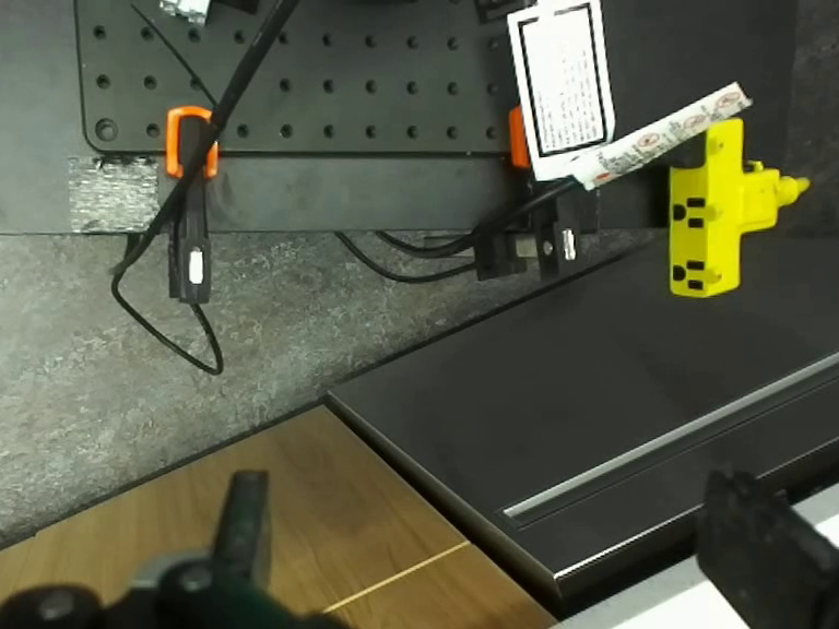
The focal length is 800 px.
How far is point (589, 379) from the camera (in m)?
0.82
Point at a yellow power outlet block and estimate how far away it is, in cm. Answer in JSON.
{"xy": [729, 194], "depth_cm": 49.6}
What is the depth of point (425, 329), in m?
1.32
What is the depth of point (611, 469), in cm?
62.7
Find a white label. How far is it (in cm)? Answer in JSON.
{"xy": [568, 50], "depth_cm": 46.1}
